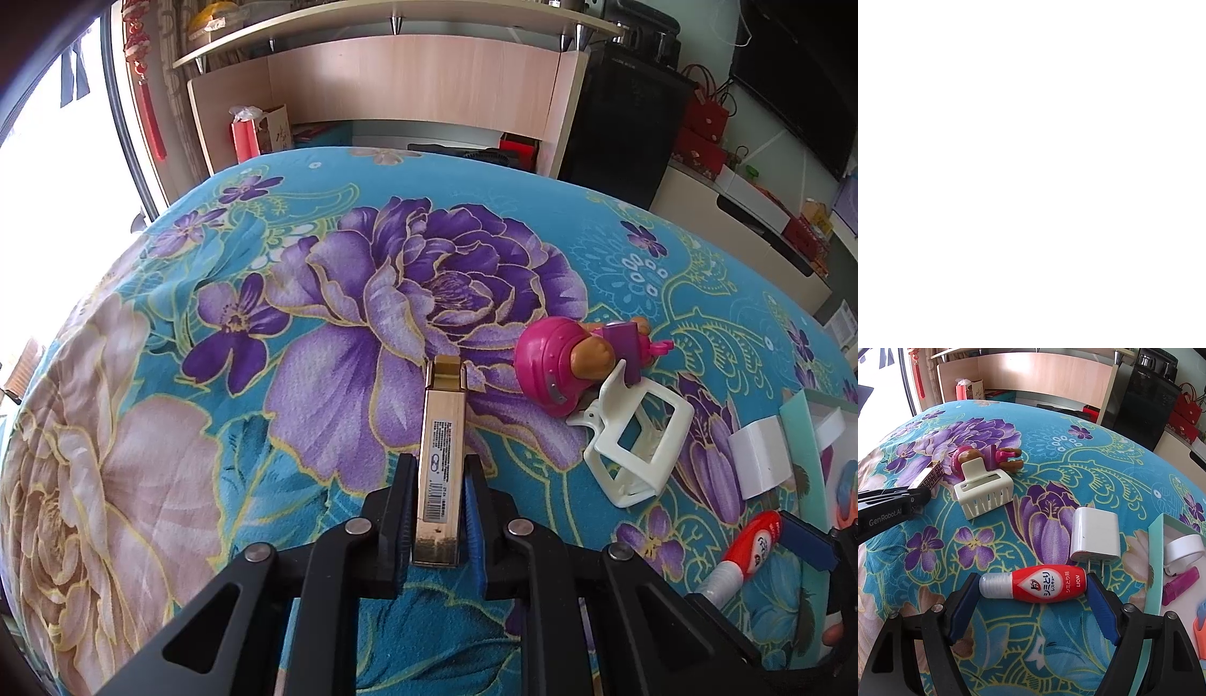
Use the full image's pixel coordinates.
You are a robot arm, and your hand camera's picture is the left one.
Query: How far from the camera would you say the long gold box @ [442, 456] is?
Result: Around 10.9 centimeters.
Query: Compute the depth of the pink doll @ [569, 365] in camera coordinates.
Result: 11.9 centimeters from the camera.
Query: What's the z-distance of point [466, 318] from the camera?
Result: I'd say 16.9 centimeters.
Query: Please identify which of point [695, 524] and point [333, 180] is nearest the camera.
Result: I'd say point [695, 524].
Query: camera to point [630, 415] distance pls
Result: I'd estimate 12.0 centimeters.
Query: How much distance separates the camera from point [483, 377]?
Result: Depth: 15.1 centimeters.
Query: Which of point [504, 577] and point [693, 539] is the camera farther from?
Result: Point [693, 539].
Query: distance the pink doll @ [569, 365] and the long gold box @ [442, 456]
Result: I get 5.9 centimeters.
